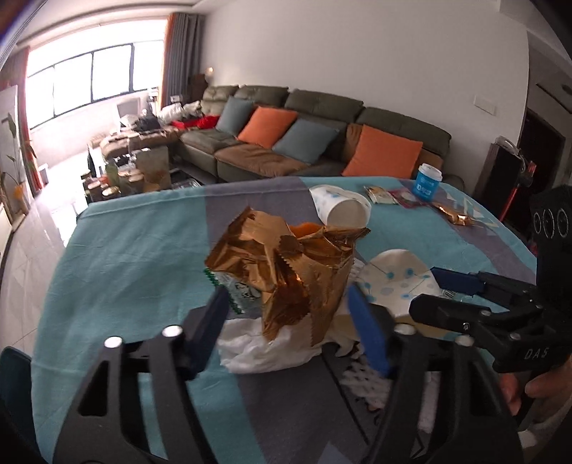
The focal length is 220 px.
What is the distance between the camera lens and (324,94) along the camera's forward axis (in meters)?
1.534

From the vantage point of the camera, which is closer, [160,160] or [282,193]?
[282,193]

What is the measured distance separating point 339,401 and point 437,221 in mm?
366

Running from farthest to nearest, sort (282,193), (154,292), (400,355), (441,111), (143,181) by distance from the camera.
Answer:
1. (441,111)
2. (143,181)
3. (282,193)
4. (154,292)
5. (400,355)

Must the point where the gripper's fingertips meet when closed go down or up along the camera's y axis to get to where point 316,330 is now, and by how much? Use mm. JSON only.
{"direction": "down", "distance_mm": 28}

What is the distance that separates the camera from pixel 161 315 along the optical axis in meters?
0.142

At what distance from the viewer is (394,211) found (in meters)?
0.350

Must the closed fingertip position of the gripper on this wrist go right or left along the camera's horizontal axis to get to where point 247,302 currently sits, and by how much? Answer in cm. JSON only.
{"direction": "left", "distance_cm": 3.2}

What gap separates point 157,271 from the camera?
0.173 metres

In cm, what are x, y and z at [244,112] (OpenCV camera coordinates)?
(-41.7, -110.4, 183.2)

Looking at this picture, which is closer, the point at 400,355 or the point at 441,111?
the point at 400,355

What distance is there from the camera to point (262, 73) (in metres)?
1.984

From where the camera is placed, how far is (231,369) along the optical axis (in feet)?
0.391

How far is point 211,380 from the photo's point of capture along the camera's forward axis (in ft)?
0.368

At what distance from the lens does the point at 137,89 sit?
282.6 cm

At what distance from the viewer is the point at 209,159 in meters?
1.657

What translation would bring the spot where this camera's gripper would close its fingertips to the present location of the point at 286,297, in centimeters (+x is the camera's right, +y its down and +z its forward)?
(-0.1, 0.7, 0.2)

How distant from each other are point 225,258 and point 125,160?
145.0cm

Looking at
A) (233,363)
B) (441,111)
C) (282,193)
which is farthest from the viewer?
(441,111)

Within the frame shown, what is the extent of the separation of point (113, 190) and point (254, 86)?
186.4cm

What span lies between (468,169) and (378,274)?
1627 mm

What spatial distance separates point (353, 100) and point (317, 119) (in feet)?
1.066

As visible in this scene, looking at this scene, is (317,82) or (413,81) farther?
(317,82)

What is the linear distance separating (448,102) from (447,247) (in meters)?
1.488

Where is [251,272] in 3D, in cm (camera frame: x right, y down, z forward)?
(-2.5, 2.9, 14.5)

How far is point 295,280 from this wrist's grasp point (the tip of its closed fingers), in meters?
0.008

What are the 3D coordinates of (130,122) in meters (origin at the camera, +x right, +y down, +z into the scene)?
(-2.257, -1.541, 2.244)
